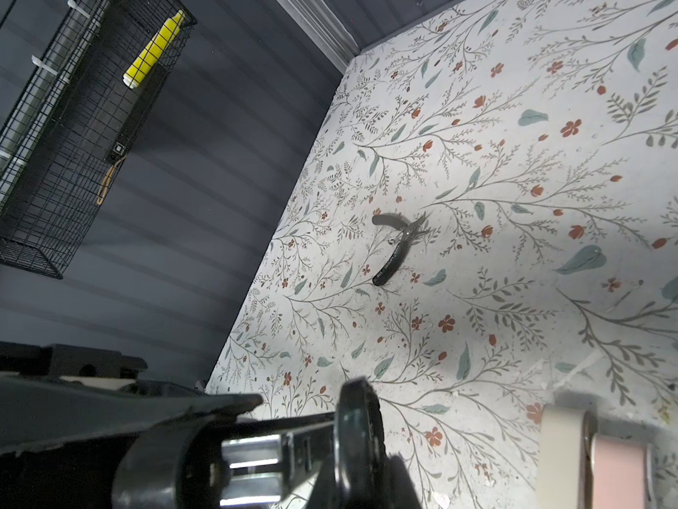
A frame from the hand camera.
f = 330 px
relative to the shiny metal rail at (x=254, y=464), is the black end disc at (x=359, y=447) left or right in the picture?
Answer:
right
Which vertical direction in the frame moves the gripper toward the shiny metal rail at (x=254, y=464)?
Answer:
up
